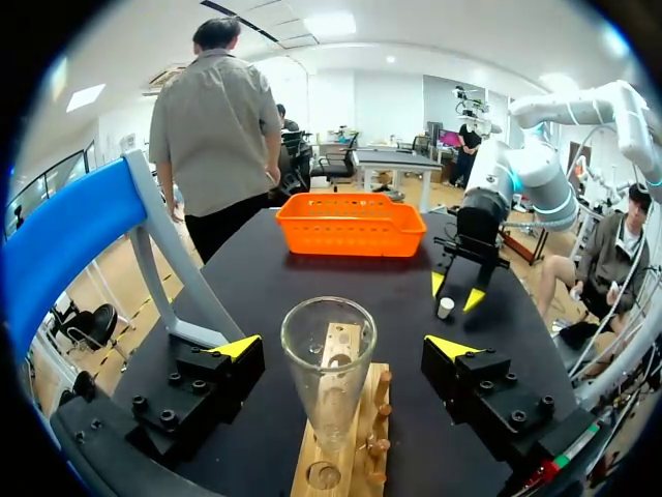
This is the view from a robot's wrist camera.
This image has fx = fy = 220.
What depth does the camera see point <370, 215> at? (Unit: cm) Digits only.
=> 52.4
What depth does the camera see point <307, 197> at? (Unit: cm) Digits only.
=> 51.4
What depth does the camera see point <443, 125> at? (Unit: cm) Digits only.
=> 408.0
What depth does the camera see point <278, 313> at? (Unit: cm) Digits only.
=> 32.2
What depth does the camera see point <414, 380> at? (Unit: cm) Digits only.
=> 22.6
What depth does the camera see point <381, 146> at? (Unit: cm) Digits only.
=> 312.1
